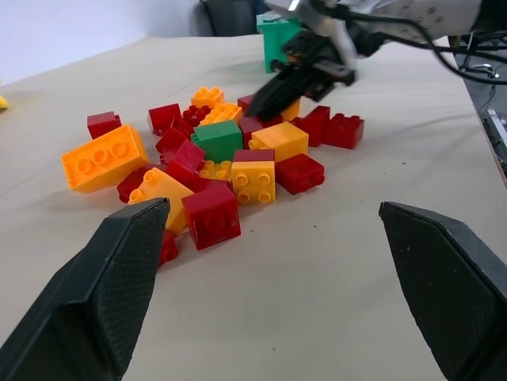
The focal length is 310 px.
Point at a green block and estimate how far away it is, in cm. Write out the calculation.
Pixel: (219, 139)
Endpoints: (199, 146), (242, 138)
Span in pixels = √((242 − 199)² + (146 − 138)²) = 44 px
True span ≈ 3.6 cm
Depth = focal length × true span ÷ span in pixels = 310 × 3.6 ÷ 44 = 25.4 cm
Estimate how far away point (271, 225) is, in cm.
21.6
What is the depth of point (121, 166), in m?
0.249
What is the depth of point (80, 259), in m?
0.064
